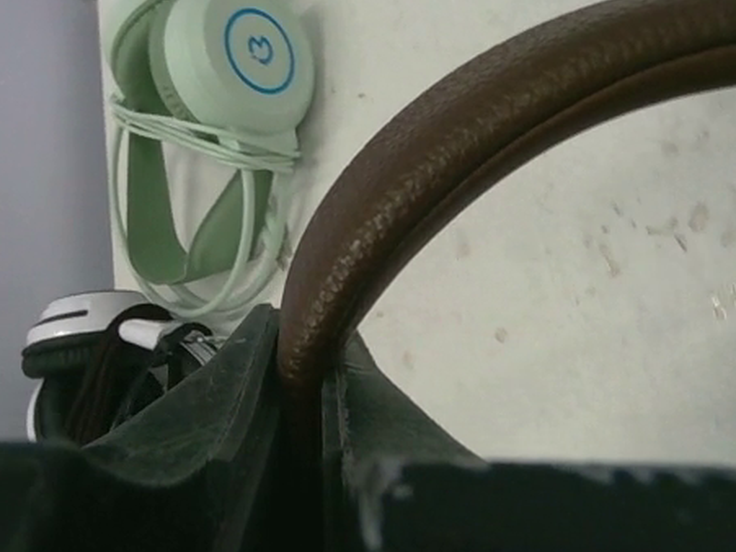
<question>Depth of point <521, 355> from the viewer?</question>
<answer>The depth is 0.326 meters.</answer>
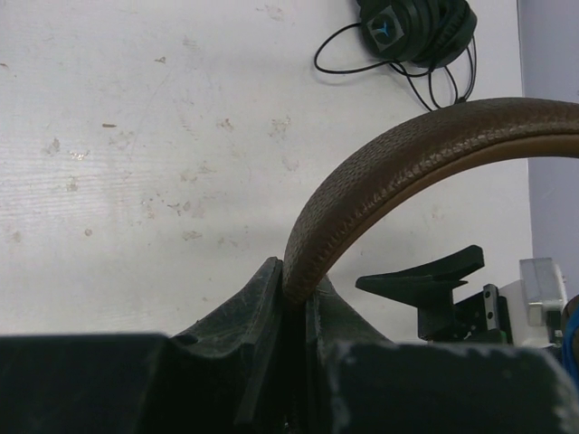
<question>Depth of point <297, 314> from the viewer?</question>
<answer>The depth is 0.103 meters.</answer>
